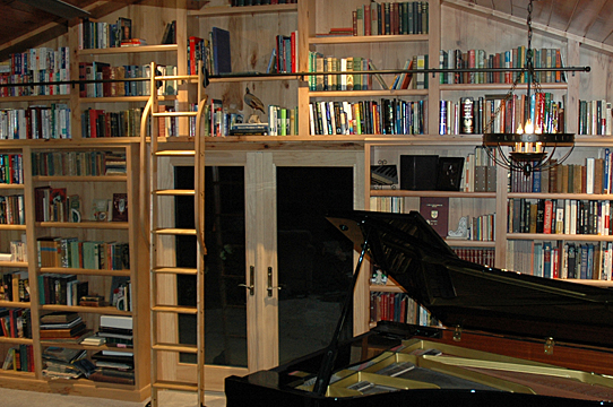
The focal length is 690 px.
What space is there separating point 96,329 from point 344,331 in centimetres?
219

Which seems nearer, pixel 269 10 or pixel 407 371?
pixel 407 371

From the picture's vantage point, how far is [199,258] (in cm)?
482

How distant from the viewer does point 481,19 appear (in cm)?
481

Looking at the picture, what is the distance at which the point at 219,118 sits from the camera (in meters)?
5.22

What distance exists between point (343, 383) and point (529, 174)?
2.15m

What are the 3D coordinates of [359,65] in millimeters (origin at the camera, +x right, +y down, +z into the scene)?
(375, -981, 4941)

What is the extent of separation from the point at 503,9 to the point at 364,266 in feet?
6.42

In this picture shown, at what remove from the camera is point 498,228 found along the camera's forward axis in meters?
4.69

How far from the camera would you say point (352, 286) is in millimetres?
3331

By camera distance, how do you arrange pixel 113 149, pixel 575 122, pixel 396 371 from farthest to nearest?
pixel 113 149, pixel 575 122, pixel 396 371

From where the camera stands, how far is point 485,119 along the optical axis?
468 centimetres

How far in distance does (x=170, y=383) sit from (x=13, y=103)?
278 cm

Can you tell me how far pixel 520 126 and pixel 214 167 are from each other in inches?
90.7

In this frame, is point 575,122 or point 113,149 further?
point 113,149

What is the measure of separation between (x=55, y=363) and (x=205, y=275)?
1484mm

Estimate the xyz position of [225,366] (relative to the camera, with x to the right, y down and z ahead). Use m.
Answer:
(-0.65, 1.31, 5.45)

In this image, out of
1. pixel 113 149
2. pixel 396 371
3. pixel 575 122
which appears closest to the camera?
pixel 396 371

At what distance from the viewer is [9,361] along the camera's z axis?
5.86 metres

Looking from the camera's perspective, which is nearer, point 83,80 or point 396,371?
point 396,371

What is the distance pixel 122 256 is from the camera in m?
5.46

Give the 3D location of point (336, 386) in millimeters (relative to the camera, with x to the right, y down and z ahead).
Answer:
(146, 890, 3299)

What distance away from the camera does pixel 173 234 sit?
5286mm
